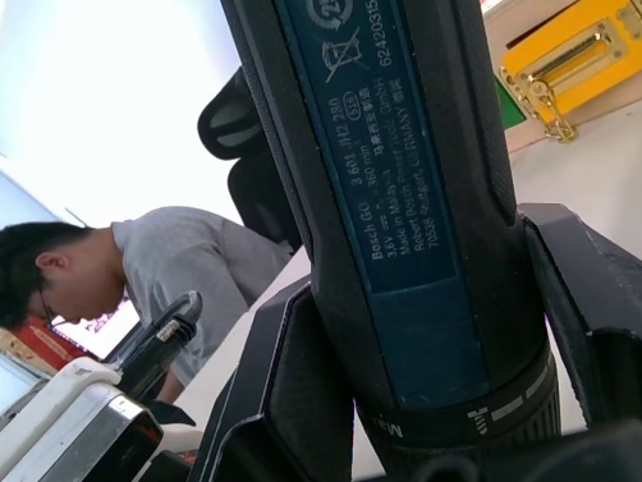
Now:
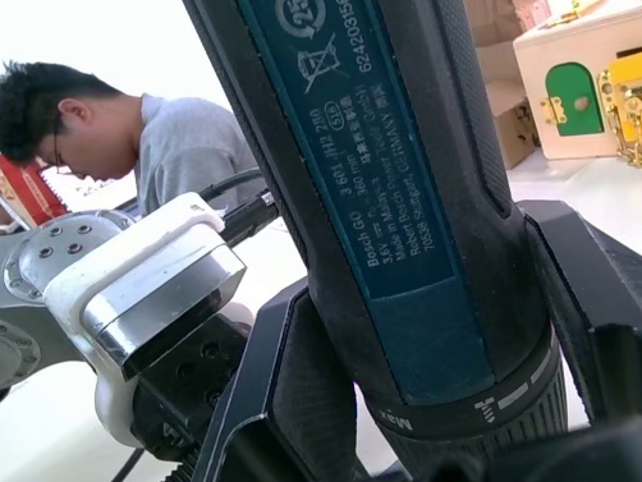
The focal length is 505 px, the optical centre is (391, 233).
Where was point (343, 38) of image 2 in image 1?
moved
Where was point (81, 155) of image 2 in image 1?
[69, 302]
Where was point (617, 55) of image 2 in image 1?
[507, 47]
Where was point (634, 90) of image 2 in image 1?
[534, 74]
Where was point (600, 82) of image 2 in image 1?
[503, 76]
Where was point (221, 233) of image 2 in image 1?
[120, 383]
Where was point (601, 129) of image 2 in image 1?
[523, 118]
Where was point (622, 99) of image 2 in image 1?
[526, 86]
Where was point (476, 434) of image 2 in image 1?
on the gripper
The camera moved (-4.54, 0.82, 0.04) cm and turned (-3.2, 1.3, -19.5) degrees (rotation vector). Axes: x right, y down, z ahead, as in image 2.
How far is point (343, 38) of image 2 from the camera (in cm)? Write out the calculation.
Match in image 1: it moved, so can't triangulate
Depth by eye: about 5.8 cm
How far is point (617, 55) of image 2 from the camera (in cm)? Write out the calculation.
Match in image 1: (507, 47)
Lens distortion: small
Corrected for the turn = (507, 47) rotated by (3.2, -1.3, 19.5) degrees = (558, 65)
Shift in x = 558 - 617 = -59 px
Pixels from centre = 558 - 391 = 167 px
Depth = (focal length * move right - pixels from centre * move ahead) / shift = (505 * (-4.54) - 167 * 0.04) / (-59) = (-2292.7 - 6.68) / (-59) = -2299.38 / (-59) = 39.0 cm
